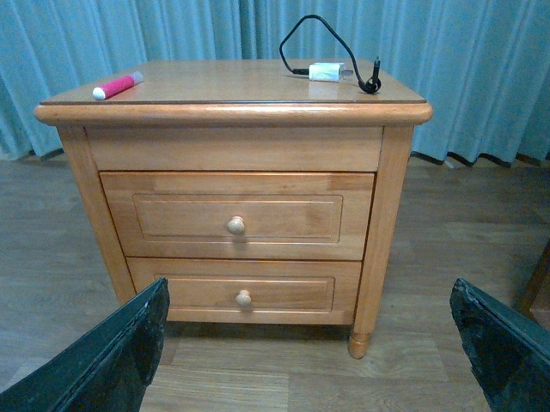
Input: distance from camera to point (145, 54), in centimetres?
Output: ~132 cm.
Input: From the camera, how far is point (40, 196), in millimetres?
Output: ~1249 mm.
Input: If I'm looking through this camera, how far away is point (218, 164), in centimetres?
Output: ~45 cm.
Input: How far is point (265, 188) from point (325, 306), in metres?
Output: ~0.25 m.
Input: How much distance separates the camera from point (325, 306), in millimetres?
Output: ~590 mm.
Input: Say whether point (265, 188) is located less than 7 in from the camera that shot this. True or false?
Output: False.
